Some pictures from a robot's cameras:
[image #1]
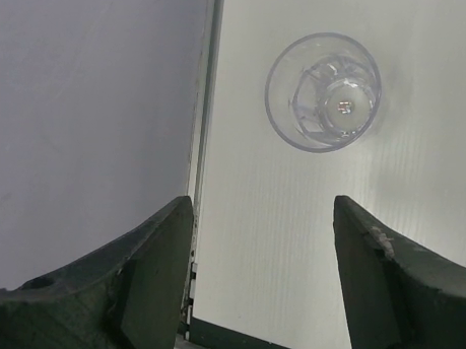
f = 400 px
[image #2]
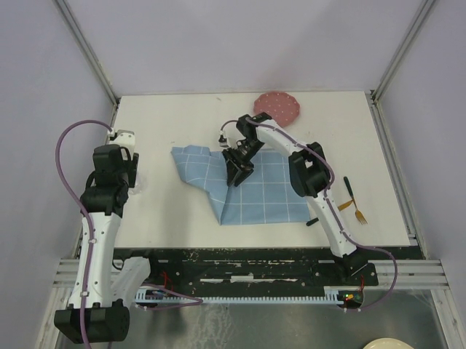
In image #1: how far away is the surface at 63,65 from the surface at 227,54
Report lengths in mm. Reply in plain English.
My estimate is 159 mm.

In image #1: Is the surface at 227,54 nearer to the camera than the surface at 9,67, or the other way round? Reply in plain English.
The surface at 9,67 is closer.

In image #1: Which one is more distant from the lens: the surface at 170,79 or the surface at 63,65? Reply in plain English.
That's the surface at 170,79.

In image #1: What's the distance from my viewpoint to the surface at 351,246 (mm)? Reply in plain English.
About 114 mm.

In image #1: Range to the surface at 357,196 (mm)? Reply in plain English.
I'd estimate 344 mm.

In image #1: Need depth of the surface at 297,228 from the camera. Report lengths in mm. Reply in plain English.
374 mm, roughly.

